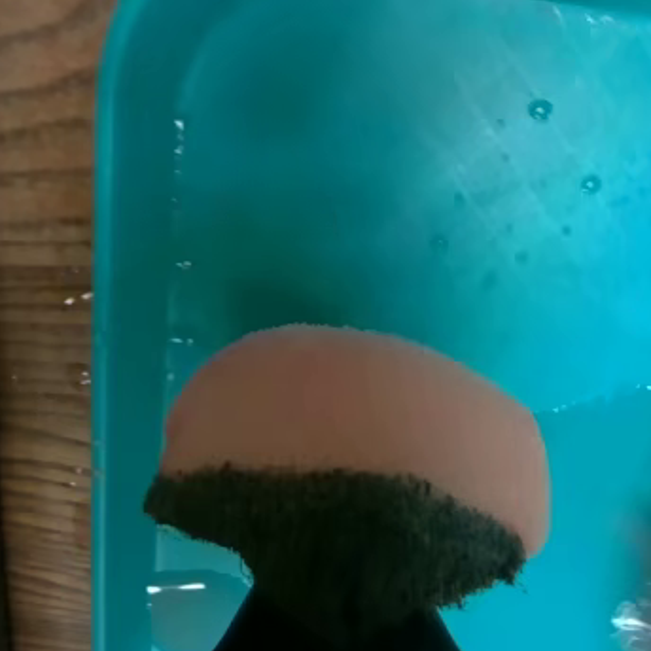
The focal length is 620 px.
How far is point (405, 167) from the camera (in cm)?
14.7
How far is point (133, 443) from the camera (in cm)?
16.7
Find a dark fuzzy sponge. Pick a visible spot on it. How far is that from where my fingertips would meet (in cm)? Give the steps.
Where the fingertips would meet: pixel (329, 558), depth ≈ 9.5 cm
Dark fuzzy sponge: pixel (364, 549), depth ≈ 6.3 cm
Ahead = object depth - fingertip depth = 6.3 - 9.5 = -3.2 cm
Right of the fingertips ≈ 0.4 cm
Down from the fingertips ≈ -1.2 cm
Distance = √(ahead² + right² + down²) = √((-3.2)² + 0.4² + (-1.2)²) = 3.4 cm
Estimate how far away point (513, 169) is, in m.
0.146
